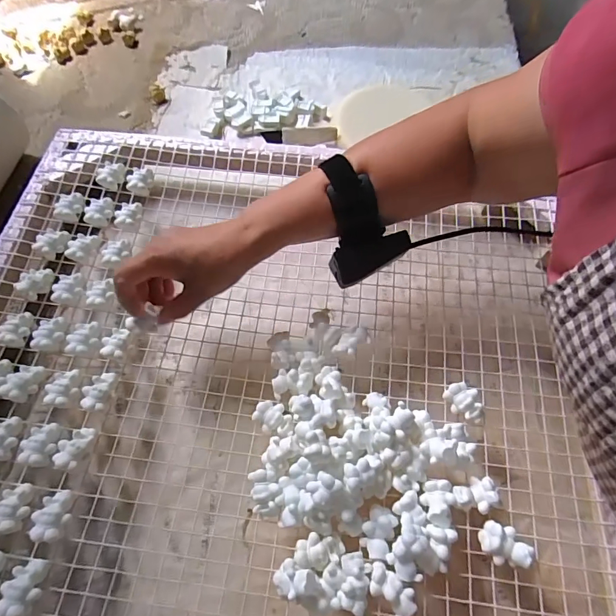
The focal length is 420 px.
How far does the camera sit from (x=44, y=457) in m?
0.329

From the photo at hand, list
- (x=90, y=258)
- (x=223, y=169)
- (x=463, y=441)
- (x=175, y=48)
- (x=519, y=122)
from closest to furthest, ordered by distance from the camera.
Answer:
(x=519, y=122) → (x=463, y=441) → (x=90, y=258) → (x=223, y=169) → (x=175, y=48)

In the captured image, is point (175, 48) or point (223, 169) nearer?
point (223, 169)

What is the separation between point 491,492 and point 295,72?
2.030 ft

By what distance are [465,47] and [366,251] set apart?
53.3cm

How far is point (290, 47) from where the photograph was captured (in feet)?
2.249

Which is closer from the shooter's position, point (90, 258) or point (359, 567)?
point (359, 567)

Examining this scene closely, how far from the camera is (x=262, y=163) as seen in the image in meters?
0.479

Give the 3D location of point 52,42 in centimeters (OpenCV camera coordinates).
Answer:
(-39.3, -40.9, 64.2)

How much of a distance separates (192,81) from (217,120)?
0.365ft

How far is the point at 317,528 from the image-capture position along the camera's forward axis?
0.308 meters

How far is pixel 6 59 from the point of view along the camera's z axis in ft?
2.062

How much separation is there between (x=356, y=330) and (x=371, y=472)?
0.124m

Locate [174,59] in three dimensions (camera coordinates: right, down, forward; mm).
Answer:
(-207, -386, 648)

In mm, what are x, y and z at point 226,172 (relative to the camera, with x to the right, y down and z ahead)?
(-95, -158, 486)

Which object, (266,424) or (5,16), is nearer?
(266,424)

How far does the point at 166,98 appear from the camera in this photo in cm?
60.7

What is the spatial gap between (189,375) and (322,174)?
23.5 centimetres

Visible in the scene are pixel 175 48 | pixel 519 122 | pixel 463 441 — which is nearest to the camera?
pixel 519 122

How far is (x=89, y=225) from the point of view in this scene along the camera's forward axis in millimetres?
438

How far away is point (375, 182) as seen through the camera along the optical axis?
329 mm

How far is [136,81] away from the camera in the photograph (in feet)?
2.079

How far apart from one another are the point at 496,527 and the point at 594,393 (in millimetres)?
147
